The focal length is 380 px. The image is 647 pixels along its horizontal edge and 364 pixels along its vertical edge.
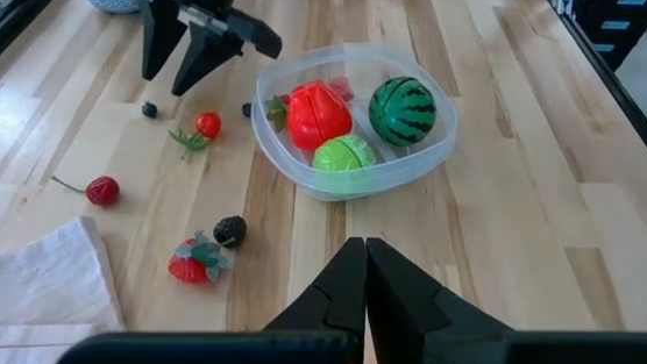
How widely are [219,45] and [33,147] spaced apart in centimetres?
20.4

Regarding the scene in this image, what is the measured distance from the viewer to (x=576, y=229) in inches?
12.46

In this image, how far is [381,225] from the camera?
31.8 cm

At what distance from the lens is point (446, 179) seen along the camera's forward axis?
35.1 cm

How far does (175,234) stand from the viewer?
311 millimetres

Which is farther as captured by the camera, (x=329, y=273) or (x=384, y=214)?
(x=384, y=214)

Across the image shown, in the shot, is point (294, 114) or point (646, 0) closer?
point (294, 114)

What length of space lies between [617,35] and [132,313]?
2.911 feet

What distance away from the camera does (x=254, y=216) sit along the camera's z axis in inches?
12.70

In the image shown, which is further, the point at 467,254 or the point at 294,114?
the point at 294,114

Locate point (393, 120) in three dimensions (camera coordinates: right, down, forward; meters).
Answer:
(0.060, -0.053, 0.323)

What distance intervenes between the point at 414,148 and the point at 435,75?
0.464 feet

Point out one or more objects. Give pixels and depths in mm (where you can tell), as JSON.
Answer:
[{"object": "clear tupperware", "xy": [426, 152]}, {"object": "striped melon", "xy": [403, 109], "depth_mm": 319}, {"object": "strawberry", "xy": [192, 264], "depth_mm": 276}, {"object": "red apple", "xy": [317, 113], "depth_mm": 330}, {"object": "green apple", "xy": [343, 156], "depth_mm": 301}, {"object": "blackberry", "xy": [229, 229], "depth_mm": 296}]

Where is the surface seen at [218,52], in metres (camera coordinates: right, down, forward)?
(-0.106, -0.130, 0.385)

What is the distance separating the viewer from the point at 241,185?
1.127 feet

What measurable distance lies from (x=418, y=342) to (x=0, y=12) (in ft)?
2.210

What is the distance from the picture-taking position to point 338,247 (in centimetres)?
30.5

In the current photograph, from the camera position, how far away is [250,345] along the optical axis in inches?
1.35
